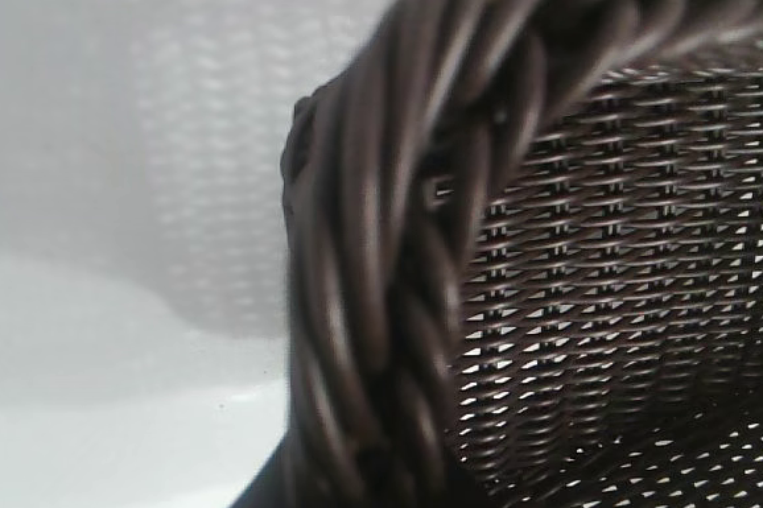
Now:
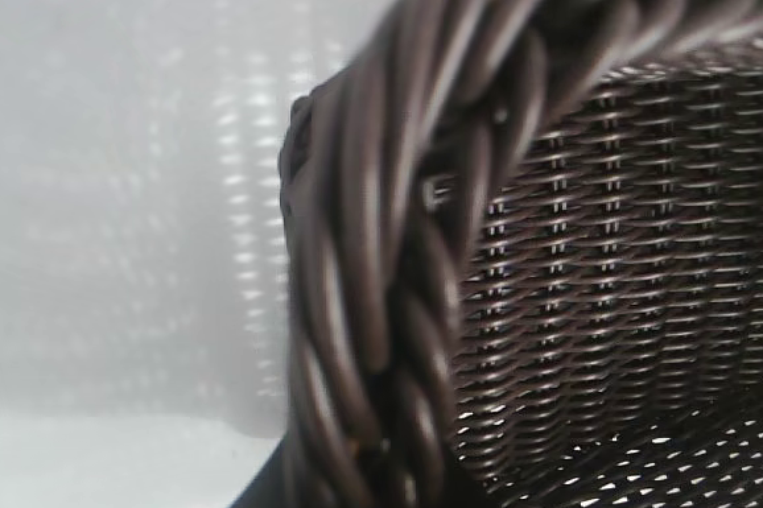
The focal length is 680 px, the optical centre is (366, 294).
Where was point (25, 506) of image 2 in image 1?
[26, 426]
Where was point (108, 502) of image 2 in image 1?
[99, 437]
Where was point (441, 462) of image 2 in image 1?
on the gripper
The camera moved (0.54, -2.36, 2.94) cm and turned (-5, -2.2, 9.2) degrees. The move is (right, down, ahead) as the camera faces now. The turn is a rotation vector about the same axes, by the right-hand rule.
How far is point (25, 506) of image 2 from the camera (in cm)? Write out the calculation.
In image 1: (26, 426)
Lens distortion: small
Without the rotation = (26, 426) rotated by (5, 2.2, -9.2) degrees = (83, 412)
Parallax in y = 412 - 506 = -94 px
Pixels from centre = 412 - 294 = 118 px
Depth = (focal length * move down - pixels from centre * move ahead) / parallax = (680 * (-2.36) - 118 * 2.94) / (-94) = (-1604.8 - 346.92) / (-94) = -1951.72 / (-94) = 20.8 cm
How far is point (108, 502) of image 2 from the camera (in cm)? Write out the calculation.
In image 1: (99, 437)
Lens distortion: small
Without the rotation = (99, 437) rotated by (5, 2.2, -9.2) degrees = (153, 412)
Parallax in y = 412 - 502 = -90 px
Pixels from centre = 412 - 294 = 118 px
Depth = (focal length * move down - pixels from centre * move ahead) / parallax = (680 * (-2.36) - 118 * 2.94) / (-90) = (-1604.8 - 346.92) / (-90) = -1951.72 / (-90) = 21.7 cm
